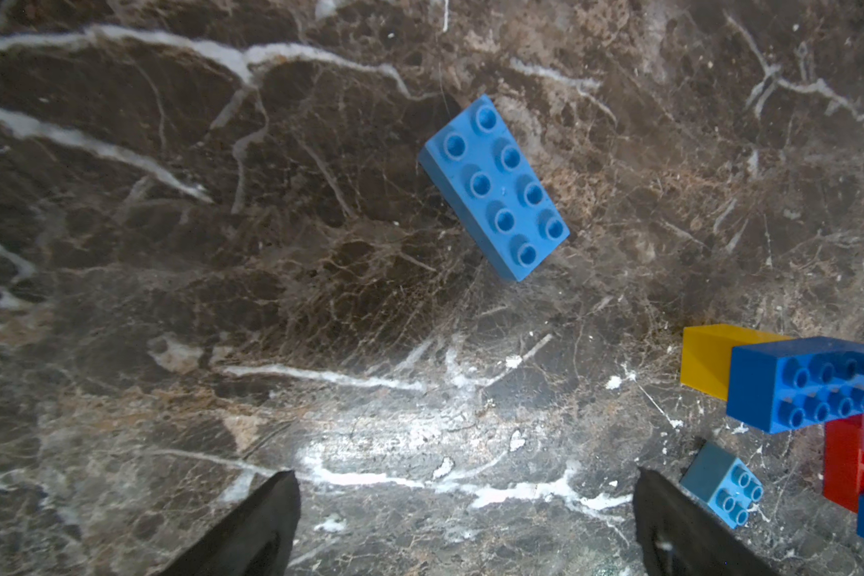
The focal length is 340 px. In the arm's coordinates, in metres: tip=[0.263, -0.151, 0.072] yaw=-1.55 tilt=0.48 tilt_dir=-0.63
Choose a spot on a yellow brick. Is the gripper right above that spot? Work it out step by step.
Yellow brick: pixel (707, 341)
Going straight down, the gripper lands at: (424, 405)
Gap right in the image ~ 0.151 m
Gap up in the image ~ 0.021 m
Image right, in the arm's axes = (cos(yaw), sin(yaw)) = (cos(-1.55), sin(-1.55)) = (0.021, -1.000)
Image up, in the arm's axes = (-sin(yaw), cos(yaw)) = (1.000, 0.021)
Move = gap right * image right + gap up * image up = 0.151 * (0.021, -1.000) + 0.021 * (1.000, 0.021) = (0.024, -0.151) m
New position = tip + move = (0.263, -0.151) + (0.024, -0.151) = (0.287, -0.302) m
Distance to move = sqrt(0.024**2 + (-0.151)**2) = 0.153 m
Lined up (within 0.02 m)? 0.153 >= 0.02, so no
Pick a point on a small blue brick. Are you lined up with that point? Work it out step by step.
Small blue brick: pixel (798, 382)
Going straight down, the gripper lands at: (424, 405)
Gap right in the image ~ 0.150 m
Gap up in the image ~ 0.012 m
Image right, in the arm's axes = (cos(yaw), sin(yaw)) = (cos(-1.55), sin(-1.55)) = (0.021, -1.000)
Image up, in the arm's axes = (-sin(yaw), cos(yaw)) = (1.000, 0.021)
Move = gap right * image right + gap up * image up = 0.150 * (0.021, -1.000) + 0.012 * (1.000, 0.021) = (0.015, -0.150) m
New position = tip + move = (0.263, -0.151) + (0.015, -0.150) = (0.278, -0.301) m
Distance to move = sqrt(0.015**2 + (-0.150)**2) = 0.151 m
Lined up (within 0.02 m)? 0.151 >= 0.02, so no
